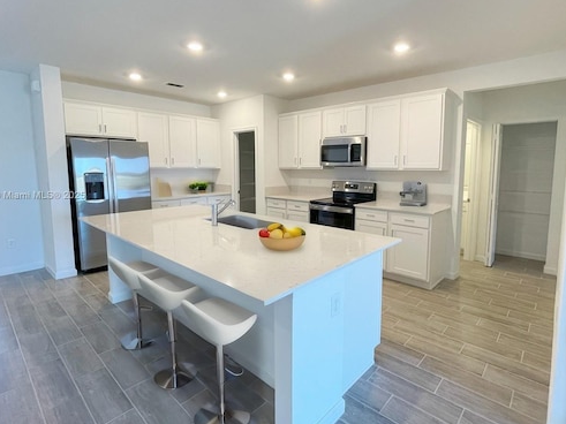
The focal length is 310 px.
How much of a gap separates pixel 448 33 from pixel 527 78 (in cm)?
126

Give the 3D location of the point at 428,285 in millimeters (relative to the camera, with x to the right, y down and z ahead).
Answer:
(1689, 837, 3487)

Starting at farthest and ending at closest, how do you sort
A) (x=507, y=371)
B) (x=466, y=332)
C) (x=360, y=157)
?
(x=360, y=157)
(x=466, y=332)
(x=507, y=371)

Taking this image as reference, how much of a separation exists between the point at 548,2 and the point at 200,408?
3.54m

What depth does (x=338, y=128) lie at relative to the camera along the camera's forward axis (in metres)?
4.39

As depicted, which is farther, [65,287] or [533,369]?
[65,287]

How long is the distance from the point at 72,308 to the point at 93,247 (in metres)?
1.14

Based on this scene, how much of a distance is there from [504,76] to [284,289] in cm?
354

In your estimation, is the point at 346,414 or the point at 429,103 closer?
the point at 346,414

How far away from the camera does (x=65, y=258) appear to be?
13.7ft

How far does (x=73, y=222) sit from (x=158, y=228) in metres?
2.27

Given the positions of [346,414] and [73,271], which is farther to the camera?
[73,271]

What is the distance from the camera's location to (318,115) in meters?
4.61

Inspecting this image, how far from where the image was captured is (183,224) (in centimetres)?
290

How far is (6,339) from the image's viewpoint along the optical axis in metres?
2.80

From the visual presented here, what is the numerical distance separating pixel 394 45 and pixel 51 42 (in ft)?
10.6

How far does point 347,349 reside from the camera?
197 cm

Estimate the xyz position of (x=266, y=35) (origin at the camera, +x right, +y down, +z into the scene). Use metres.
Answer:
(-0.13, -1.57, 2.67)

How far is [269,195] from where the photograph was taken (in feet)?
17.1

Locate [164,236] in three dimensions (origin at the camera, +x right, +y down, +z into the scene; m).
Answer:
(-0.88, 0.18, 2.41)

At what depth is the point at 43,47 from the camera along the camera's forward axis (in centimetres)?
316

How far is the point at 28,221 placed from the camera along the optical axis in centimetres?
441

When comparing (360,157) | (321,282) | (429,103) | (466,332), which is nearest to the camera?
(321,282)
